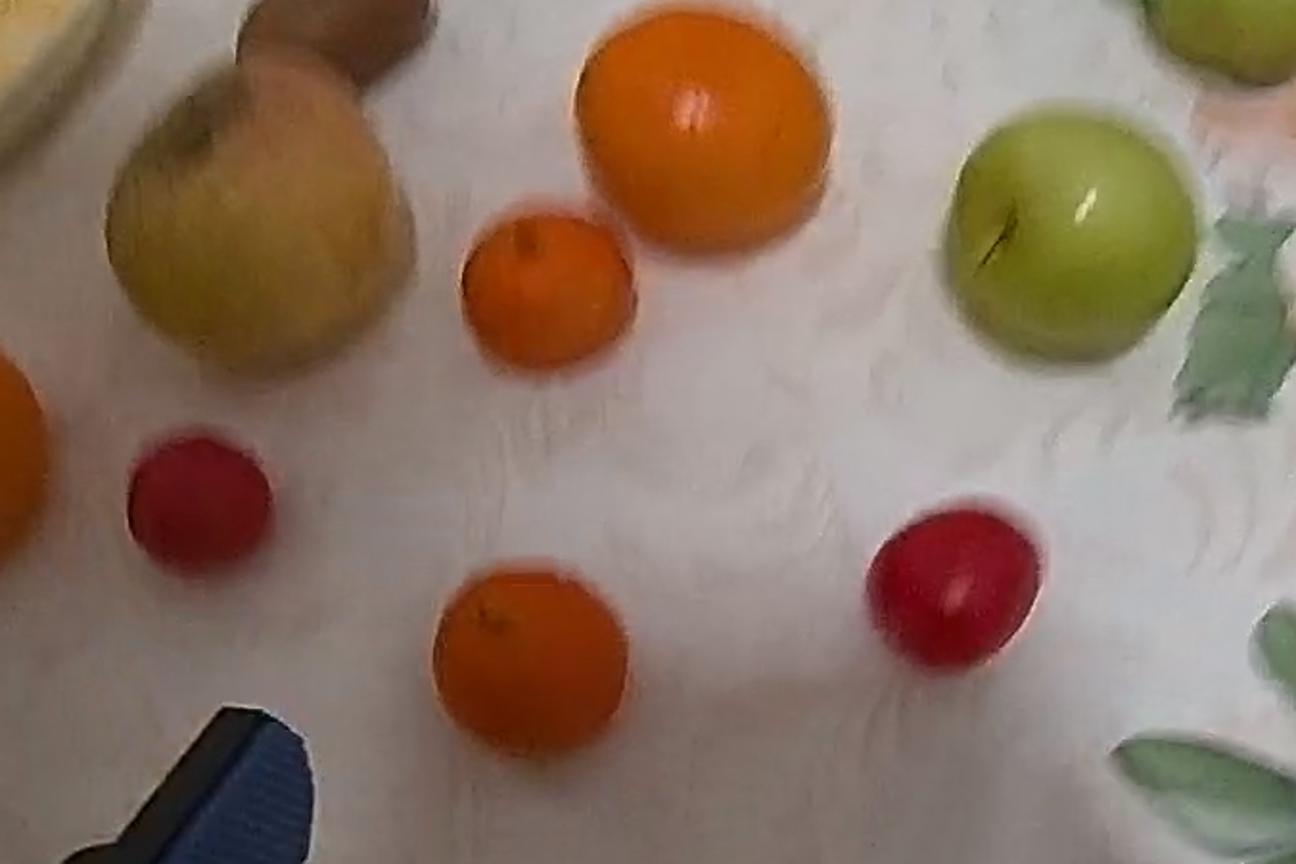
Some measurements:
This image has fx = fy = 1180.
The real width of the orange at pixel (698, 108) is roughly 5.6 cm.
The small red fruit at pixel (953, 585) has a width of 3.1 cm.
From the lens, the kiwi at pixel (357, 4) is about 29.6 cm away.
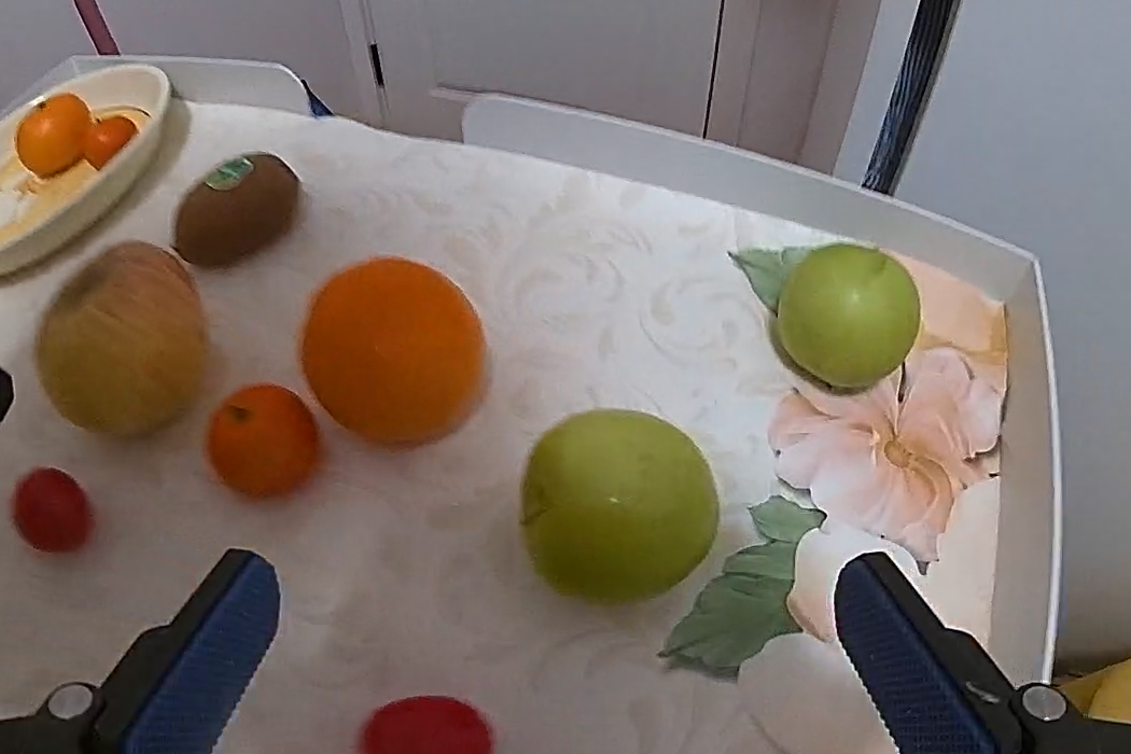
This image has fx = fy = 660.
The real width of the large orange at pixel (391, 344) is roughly 5.8 cm.
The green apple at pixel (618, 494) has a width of 5.1 cm.
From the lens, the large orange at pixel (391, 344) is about 18.8 cm away.
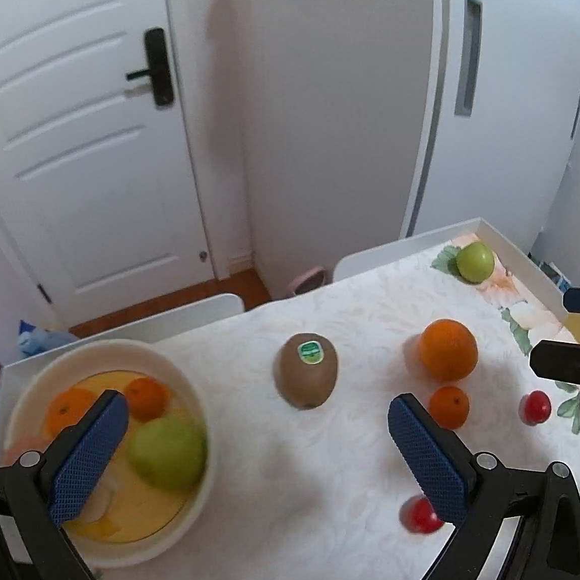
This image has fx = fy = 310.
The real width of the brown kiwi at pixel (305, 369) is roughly 5.1 cm.
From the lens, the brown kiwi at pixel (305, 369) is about 23.2 cm away.
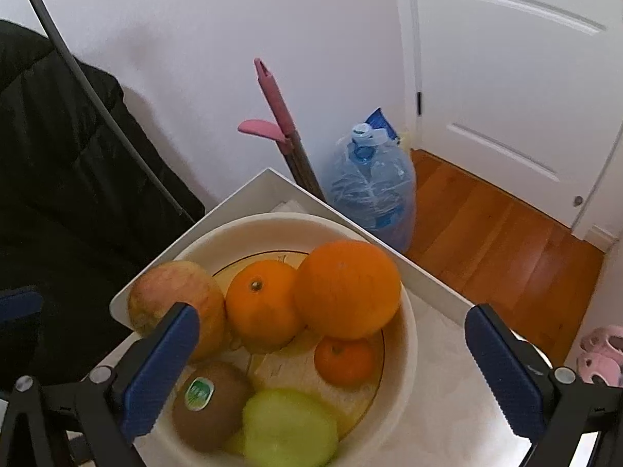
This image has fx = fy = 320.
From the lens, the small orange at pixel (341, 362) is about 16.4 cm away.
